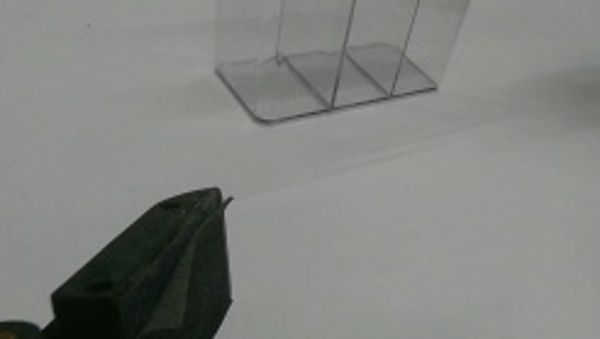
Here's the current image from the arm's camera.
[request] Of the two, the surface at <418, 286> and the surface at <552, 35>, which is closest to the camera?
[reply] The surface at <418, 286>.
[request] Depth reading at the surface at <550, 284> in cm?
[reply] 21.4 centimetres.
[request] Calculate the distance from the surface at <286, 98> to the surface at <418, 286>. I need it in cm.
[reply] 11.6 centimetres.
